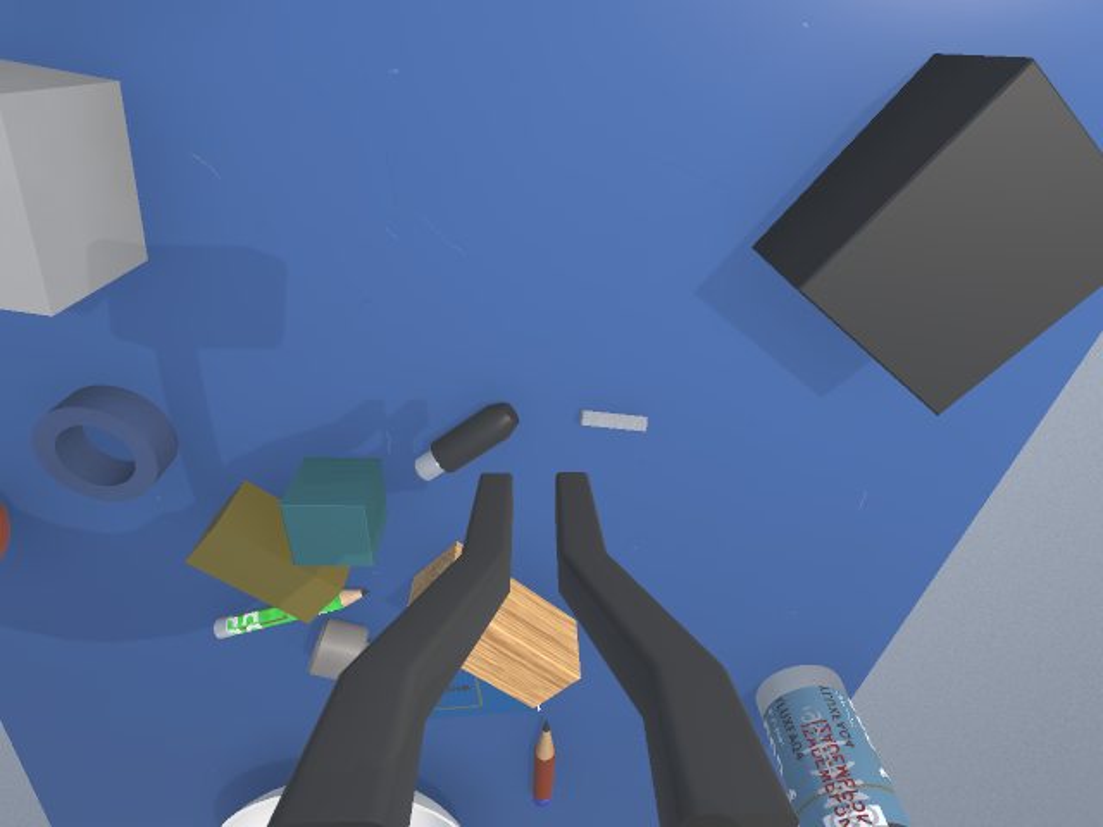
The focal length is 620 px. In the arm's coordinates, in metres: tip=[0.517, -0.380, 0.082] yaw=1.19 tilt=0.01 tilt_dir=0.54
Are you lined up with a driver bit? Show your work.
Driver bit: pixel (614, 421)
Where the gripper would land: (530, 302)
Error right in the image ≈ 0.038 m
Error up in the image ≈ -0.055 m
Image right, in the arm's axes = (cos(yaw), sin(yaw)) = (cos(1.19), sin(1.19)) = (0.372, 0.928)
Image up, in the arm's axes = (-sin(yaw), cos(yaw)) = (-0.928, 0.372)
Move = error right * image right + error up * image up = 0.038 * (0.372, 0.928) + (-0.055) * (-0.928, 0.372) = (0.065, 0.015) m
Goal = tip + move = (0.517, -0.380) + (0.065, 0.015) = (0.582, -0.365) m
Length of the move = sqrt(0.065^2 + 0.015^2) = 0.067 m
Lined up (within 0.02 m)? 0.067 >= 0.02, so no
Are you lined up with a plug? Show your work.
Plug: pixel (467, 440)
Where the gripper would land: (530, 302)
Error right in the image ≈ -0.028 m
Error up in the image ≈ -0.057 m
Image right, in the arm's axes = (cos(yaw), sin(yaw)) = (cos(1.19), sin(1.19)) = (0.372, 0.928)
Image up, in the arm's axes = (-sin(yaw), cos(yaw)) = (-0.928, 0.372)
Move = error right * image right + error up * image up = -0.028 * (0.372, 0.928) + (-0.057) * (-0.928, 0.372) = (0.042, -0.047) m
Goal = tip + move = (0.517, -0.380) + (0.042, -0.047) = (0.559, -0.427) m
Length of the move = sqrt(0.042^2 + (-0.047)^2) = 0.063 m
Lined up (within 0.02 m)? 0.063 >= 0.02, so no
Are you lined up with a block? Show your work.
Block: pixel (335, 512)
Where the gripper would land: (530, 302)
Error right in the image ≈ -0.084 m
Error up in the image ≈ -0.082 m
Image right, in the arm's axes = (cos(yaw), sin(yaw)) = (cos(1.19), sin(1.19)) = (0.372, 0.928)
Image up, in the arm's axes = (-sin(yaw), cos(yaw)) = (-0.928, 0.372)
Move = error right * image right + error up * image up = -0.084 * (0.372, 0.928) + (-0.082) * (-0.928, 0.372) = (0.045, -0.108) m
Goal = tip + move = (0.517, -0.380) + (0.045, -0.108) = (0.562, -0.488) m
Length of the move = sqrt(0.045^2 + (-0.108)^2) = 0.117 m
Lined up (within 0.02 m)? 0.117 >= 0.02, so no
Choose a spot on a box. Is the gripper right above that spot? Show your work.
Box: pixel (952, 224)
Where the gripper would land: (530, 302)
Error right in the image ≈ 0.134 m
Error up in the image ≈ 0.046 m
Image right, in the arm's axes = (cos(yaw), sin(yaw)) = (cos(1.19), sin(1.19)) = (0.372, 0.928)
Image up, in the arm's axes = (-sin(yaw), cos(yaw)) = (-0.928, 0.372)
Move = error right * image right + error up * image up = 0.134 * (0.372, 0.928) + 0.046 * (-0.928, 0.372) = (0.007, 0.141) m
Goal = tip + move = (0.517, -0.380) + (0.007, 0.141) = (0.524, -0.239) m
Length of the move = sqrt(0.007^2 + 0.141^2) = 0.141 m
Lined up (within 0.02 m)? 0.141 >= 0.02, so no
